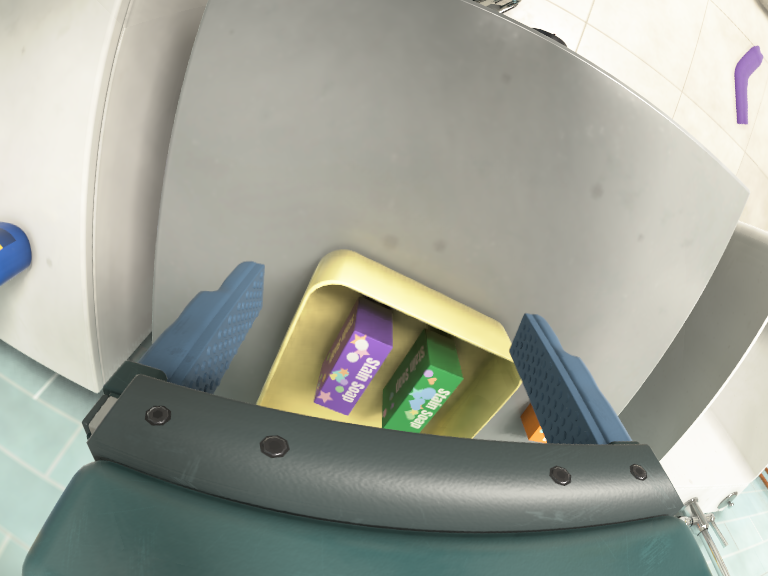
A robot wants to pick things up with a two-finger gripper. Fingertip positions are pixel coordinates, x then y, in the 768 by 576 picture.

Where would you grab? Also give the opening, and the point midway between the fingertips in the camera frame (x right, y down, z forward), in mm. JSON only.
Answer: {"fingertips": [[363, 239], [370, 308]], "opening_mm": 60, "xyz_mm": [-13, -10, 305]}

